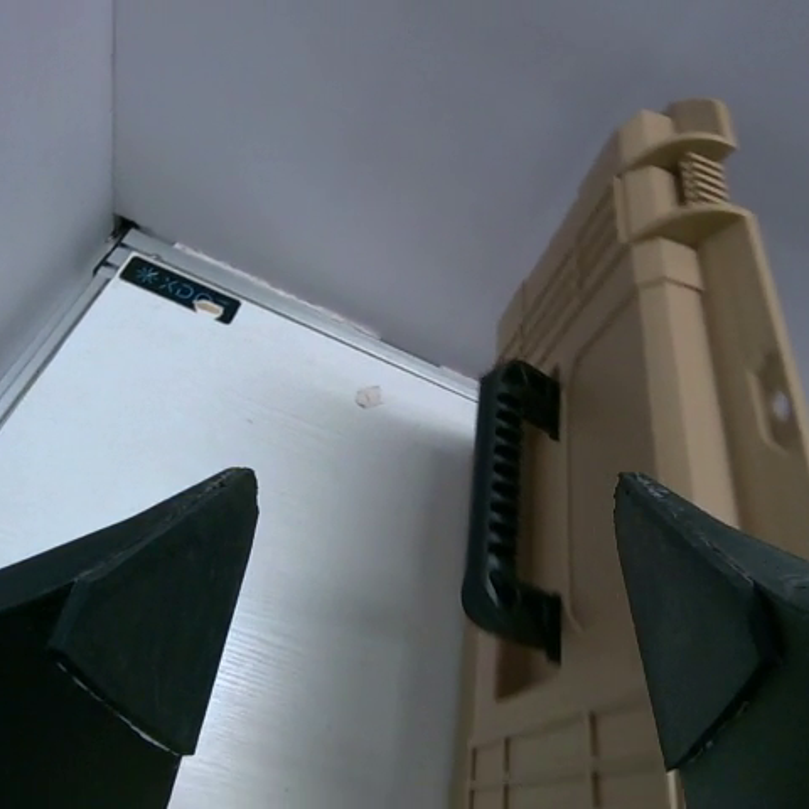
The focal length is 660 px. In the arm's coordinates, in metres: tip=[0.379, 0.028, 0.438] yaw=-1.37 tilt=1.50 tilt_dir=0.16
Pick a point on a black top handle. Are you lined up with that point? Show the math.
Black top handle: at (508, 607)
Spot straight below the gripper: (188, 740)
Offset right in the picture ≈ 0.089 m
Offset up in the picture ≈ 0.020 m
Picture right, in the arm's axes = (cos(yaw), sin(yaw)) = (cos(-1.37), sin(-1.37)) = (0.199, -0.980)
Picture up, in the arm's axes = (-sin(yaw), cos(yaw)) = (0.980, 0.199)
Move = offset right * picture right + offset up * picture up = 0.089 * (0.199, -0.980) + 0.020 * (0.980, 0.199) = (0.037, -0.083) m
Goal = tip + move = (0.379, 0.028) + (0.037, -0.083) = (0.416, -0.055) m
Length of the move = sqrt(0.037^2 + (-0.083)^2) = 0.091 m
Lined up (within 0.02 m)? 0.091 >= 0.02, so no
